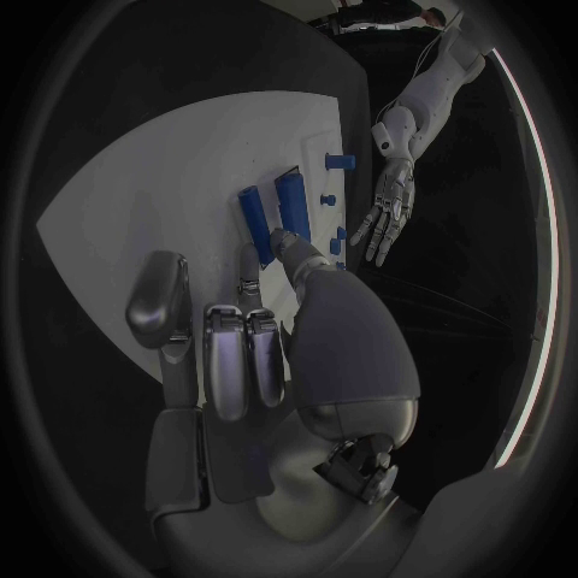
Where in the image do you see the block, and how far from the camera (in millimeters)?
[249, 213], 121 millimeters

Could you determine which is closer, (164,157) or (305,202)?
(164,157)

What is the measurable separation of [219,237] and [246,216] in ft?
0.08

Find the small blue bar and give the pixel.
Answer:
[290, 201]

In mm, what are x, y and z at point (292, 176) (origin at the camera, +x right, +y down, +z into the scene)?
(7, -85, 140)

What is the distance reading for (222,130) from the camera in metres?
0.10

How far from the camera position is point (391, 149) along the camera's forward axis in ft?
0.89

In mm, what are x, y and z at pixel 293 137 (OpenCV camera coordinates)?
(10, -139, 157)

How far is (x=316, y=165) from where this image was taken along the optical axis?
0.644 feet

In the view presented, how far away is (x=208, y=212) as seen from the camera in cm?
10.8

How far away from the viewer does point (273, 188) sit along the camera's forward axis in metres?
0.15

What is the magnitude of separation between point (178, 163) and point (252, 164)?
0.215 feet

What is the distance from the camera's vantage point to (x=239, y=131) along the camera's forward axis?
0.11m

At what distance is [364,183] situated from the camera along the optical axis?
1.415ft

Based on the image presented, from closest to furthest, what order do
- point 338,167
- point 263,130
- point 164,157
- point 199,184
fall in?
1. point 164,157
2. point 199,184
3. point 263,130
4. point 338,167

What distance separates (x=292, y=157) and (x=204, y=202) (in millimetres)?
114

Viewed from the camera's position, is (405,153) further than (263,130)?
Yes

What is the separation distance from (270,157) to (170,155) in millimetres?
95

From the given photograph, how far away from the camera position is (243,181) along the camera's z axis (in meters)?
0.12
